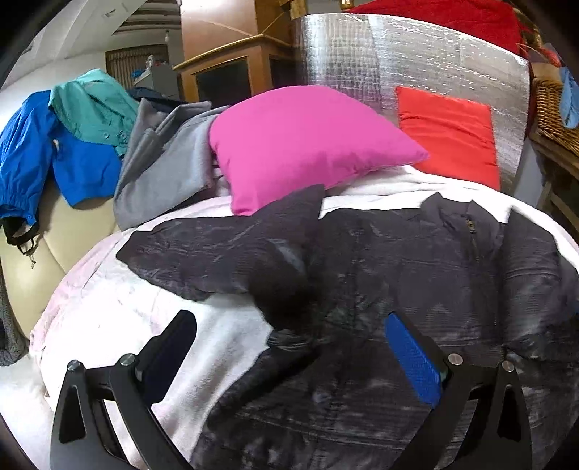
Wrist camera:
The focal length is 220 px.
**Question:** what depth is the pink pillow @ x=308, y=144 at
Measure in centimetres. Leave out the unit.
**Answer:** 33.6

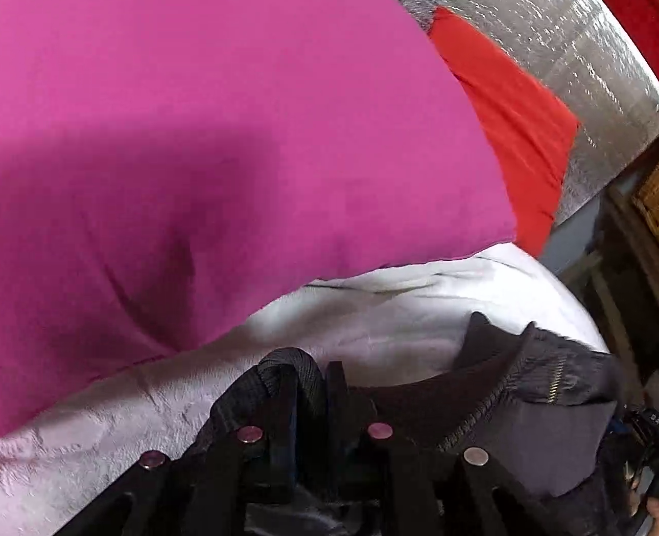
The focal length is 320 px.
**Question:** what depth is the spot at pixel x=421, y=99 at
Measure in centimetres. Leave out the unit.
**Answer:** 13.0

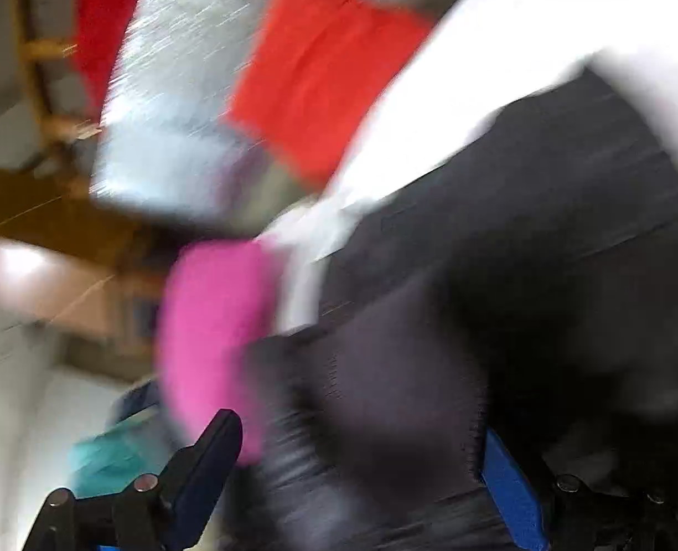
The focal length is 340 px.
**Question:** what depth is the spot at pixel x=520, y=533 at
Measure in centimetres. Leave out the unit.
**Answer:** 5.8

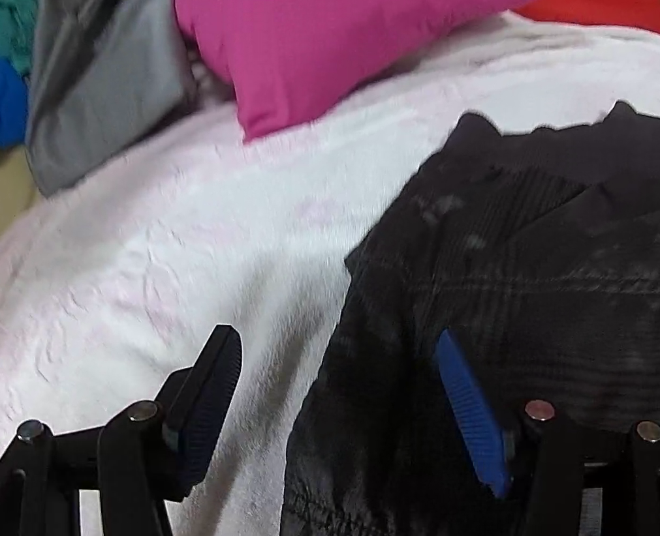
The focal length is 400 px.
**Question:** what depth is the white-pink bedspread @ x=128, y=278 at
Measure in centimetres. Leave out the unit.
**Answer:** 29.5

